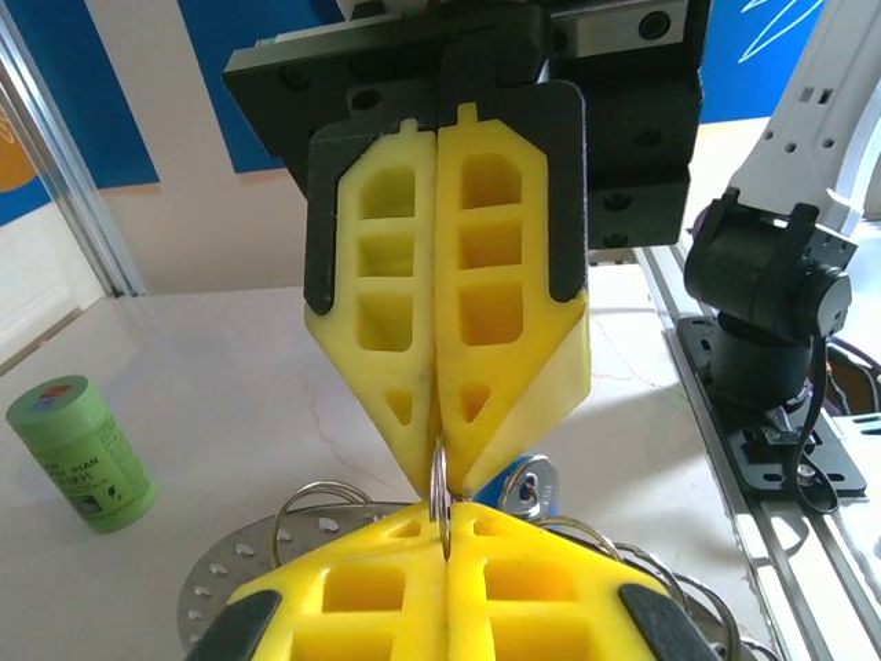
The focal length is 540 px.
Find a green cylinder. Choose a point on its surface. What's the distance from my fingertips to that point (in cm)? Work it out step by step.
Where the fingertips would meet: at (450, 531), depth ≈ 9.4 cm
Green cylinder: at (62, 419), depth ≈ 33.7 cm
Ahead = object depth − fingertip depth = 33.7 − 9.4 = 24.3 cm
Right of the fingertips ≈ -24.0 cm
Down from the fingertips ≈ 2.1 cm
Straight-line distance = √(ahead² + right² + down²) = √(24.3² + (-24.0)² + 2.1²) = 34.2 cm
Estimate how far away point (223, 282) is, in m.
0.796
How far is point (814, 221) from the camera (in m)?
0.301
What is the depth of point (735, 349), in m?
0.368
